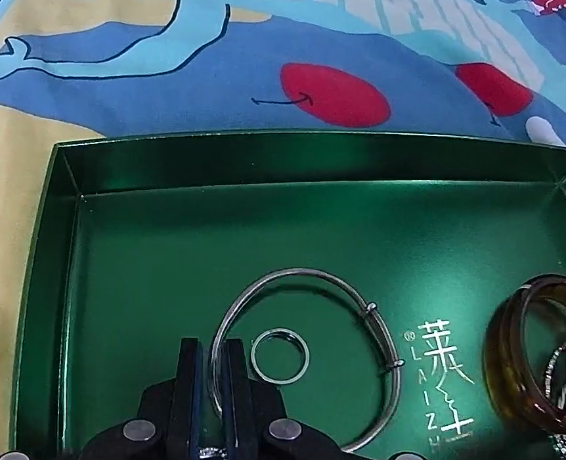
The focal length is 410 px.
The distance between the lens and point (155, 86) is 21.5 centimetres.
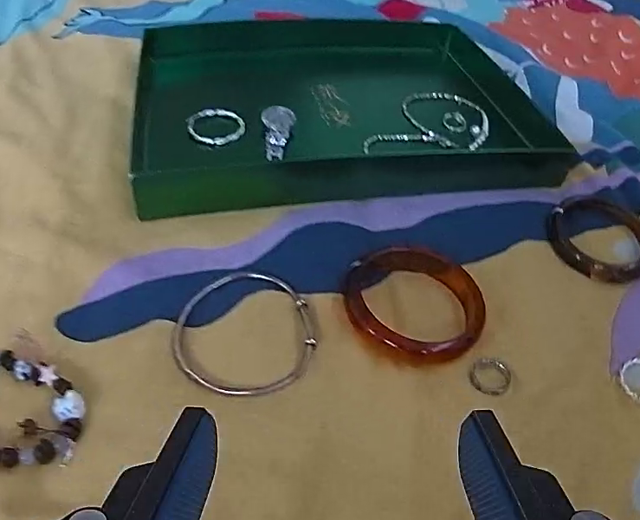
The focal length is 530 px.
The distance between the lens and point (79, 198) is 31.2 centimetres.
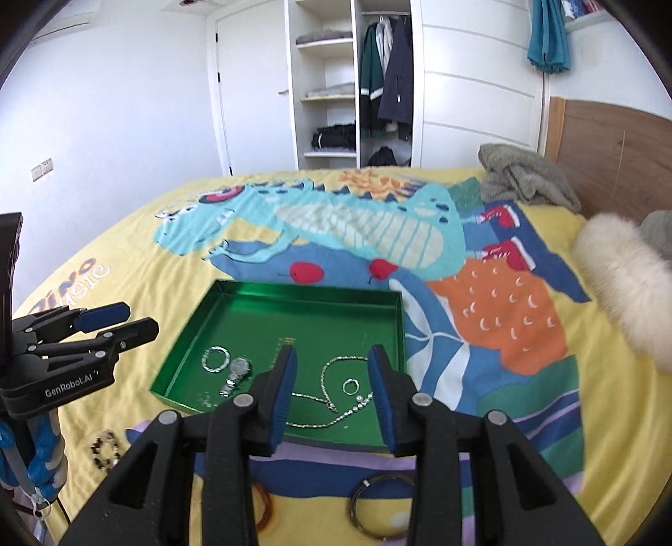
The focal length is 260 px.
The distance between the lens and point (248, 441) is 6.4 centimetres.
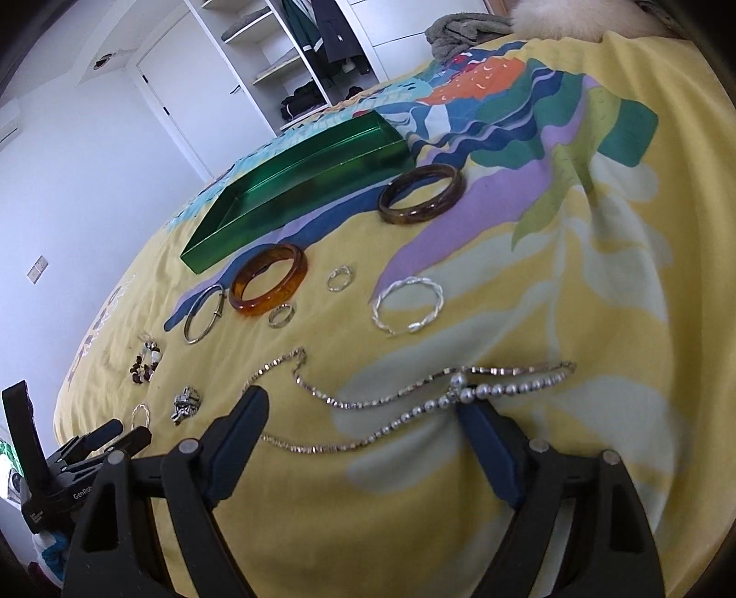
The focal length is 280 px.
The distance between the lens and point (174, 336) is 26.4 centimetres.
